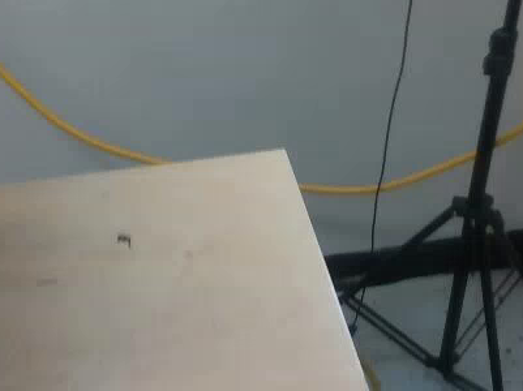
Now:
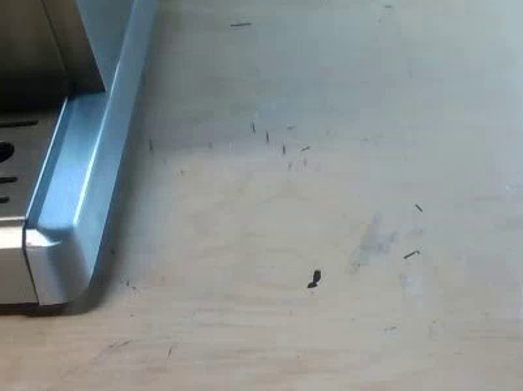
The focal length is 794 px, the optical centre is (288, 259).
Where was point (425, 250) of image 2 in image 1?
out of view
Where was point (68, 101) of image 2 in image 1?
out of view
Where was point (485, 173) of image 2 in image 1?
out of view
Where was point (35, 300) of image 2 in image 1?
out of view
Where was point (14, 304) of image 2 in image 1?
out of view
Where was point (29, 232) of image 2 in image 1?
out of view
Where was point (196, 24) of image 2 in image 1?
[1, 283]
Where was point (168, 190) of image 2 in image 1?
out of view
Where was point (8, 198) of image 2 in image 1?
out of view
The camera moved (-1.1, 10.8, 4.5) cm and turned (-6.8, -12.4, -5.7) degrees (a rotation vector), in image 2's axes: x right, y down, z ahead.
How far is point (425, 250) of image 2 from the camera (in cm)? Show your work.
Match in image 1: out of view, so can't triangulate
Depth by eye ≈ 44.4 cm
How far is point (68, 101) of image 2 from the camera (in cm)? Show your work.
Match in image 1: out of view, so can't triangulate
Depth by eye ≈ 47.6 cm
